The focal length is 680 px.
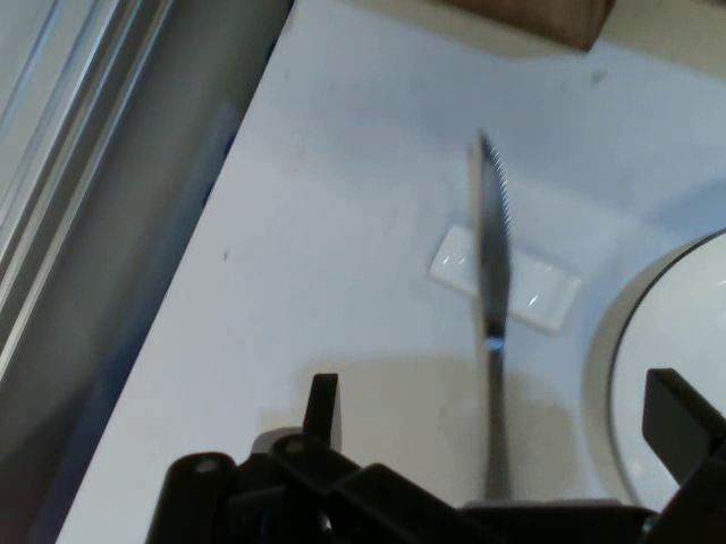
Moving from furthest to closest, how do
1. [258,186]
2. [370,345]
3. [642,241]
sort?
1. [258,186]
2. [370,345]
3. [642,241]

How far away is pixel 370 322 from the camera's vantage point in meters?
0.385

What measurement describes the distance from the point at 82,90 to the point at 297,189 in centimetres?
16.8

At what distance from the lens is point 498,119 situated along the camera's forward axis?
38.0cm

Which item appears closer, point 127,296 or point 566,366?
point 566,366

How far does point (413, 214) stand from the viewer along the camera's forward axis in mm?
386

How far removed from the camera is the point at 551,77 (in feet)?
1.231

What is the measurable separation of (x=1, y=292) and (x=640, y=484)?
1.320 feet

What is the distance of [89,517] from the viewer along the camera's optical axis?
416mm

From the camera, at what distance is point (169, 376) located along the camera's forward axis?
414mm

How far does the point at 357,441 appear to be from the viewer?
379 mm

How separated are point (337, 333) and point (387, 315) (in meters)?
0.031

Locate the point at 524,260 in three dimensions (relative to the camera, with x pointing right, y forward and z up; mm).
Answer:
(83, 356, 6)

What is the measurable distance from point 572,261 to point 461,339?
0.234ft

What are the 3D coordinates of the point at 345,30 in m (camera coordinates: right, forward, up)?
(-0.011, 0.412, 0.145)

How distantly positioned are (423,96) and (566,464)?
0.214 metres

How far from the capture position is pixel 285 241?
15.95 inches

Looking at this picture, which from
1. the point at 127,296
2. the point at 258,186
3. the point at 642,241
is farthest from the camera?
the point at 127,296

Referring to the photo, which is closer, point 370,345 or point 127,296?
point 370,345

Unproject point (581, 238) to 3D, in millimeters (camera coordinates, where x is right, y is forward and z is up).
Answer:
(114, 360, 17)

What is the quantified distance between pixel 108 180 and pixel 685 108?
40.4 centimetres

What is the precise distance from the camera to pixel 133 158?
0.553m

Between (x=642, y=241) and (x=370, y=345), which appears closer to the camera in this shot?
(x=642, y=241)
